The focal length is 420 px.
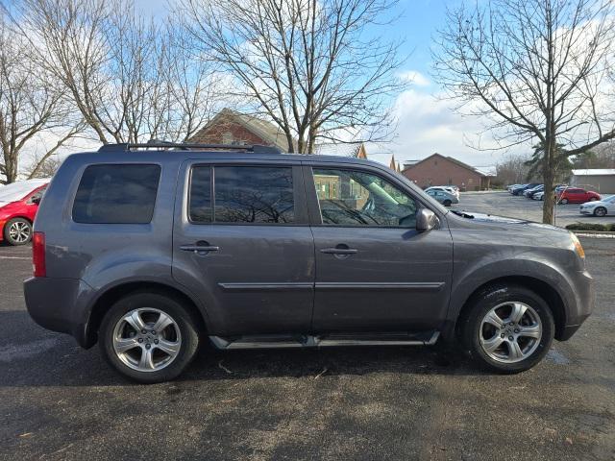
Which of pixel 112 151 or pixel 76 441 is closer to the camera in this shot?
pixel 76 441

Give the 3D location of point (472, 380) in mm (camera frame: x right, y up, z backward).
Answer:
(1348, -1230, -3469)

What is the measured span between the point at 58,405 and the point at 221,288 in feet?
4.70

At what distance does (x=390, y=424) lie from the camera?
9.33ft

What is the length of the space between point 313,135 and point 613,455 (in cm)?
1157

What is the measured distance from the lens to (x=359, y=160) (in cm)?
355

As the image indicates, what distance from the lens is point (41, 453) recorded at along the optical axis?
253 cm

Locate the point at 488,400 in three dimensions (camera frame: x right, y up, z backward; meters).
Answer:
(1.35, -1.26, -3.16)

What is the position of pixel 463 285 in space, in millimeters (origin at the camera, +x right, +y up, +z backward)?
(1267, -448, -3441)

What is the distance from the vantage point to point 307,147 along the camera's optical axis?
13180 mm

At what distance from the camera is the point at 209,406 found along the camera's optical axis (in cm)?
308

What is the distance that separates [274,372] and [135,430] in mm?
1201

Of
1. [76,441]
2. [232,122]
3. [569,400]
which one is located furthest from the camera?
[232,122]

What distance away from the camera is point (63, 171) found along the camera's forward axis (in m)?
3.41

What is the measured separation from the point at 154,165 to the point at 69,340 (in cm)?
224

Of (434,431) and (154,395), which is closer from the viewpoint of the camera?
(434,431)

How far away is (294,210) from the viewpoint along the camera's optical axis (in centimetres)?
342

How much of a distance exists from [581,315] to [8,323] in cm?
593

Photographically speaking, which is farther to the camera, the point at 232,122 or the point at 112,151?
the point at 232,122

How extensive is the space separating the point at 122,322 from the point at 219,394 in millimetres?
956

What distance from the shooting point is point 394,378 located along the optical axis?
3498mm

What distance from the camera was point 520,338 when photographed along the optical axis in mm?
3592

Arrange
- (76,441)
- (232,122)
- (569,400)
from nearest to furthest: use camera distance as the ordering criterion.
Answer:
(76,441) → (569,400) → (232,122)
